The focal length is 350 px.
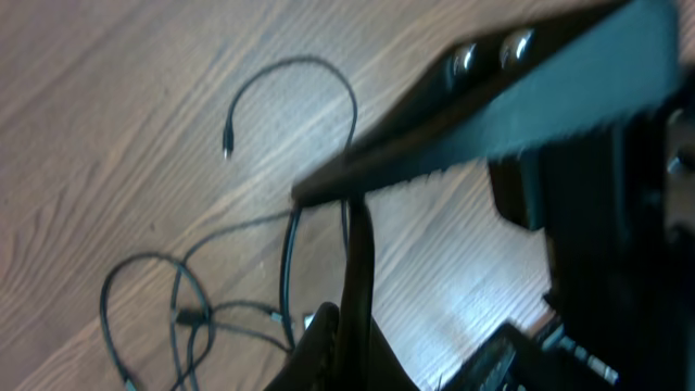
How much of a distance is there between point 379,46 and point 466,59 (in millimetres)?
317

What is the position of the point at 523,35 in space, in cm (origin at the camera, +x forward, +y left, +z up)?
(8.3, -4.1, 3.8)

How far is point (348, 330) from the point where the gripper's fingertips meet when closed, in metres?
0.024

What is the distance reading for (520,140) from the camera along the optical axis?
71mm

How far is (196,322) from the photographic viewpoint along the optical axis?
1.278ft

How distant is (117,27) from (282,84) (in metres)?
0.184

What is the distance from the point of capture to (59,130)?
37.3 cm

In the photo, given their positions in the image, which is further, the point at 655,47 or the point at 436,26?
the point at 436,26

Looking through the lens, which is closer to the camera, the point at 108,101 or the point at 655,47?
the point at 655,47

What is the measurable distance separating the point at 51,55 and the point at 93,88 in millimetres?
53

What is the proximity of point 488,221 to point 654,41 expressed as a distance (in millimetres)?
368

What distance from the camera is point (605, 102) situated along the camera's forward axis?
68 millimetres

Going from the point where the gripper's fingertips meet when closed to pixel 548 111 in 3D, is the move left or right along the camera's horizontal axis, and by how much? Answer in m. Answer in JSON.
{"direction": "right", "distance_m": 0.040}

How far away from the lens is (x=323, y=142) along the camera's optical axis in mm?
394

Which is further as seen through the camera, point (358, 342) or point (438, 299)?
point (438, 299)

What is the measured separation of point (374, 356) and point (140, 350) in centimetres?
42.4

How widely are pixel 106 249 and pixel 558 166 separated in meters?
0.431

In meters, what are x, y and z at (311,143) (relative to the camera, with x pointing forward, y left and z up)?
(0.393, 0.042, 0.058)

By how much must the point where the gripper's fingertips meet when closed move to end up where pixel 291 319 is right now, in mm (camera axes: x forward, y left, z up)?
(303, 64, -106)

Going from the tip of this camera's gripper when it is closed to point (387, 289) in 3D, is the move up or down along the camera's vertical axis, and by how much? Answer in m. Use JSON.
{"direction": "down", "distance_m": 0.074}

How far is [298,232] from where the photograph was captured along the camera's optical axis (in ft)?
1.298

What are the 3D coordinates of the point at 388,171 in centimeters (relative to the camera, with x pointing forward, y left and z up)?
(7.6, -0.8, 0.5)

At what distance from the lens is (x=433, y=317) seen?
1.349ft

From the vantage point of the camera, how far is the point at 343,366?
0.210 feet

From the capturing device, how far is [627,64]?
0.066m
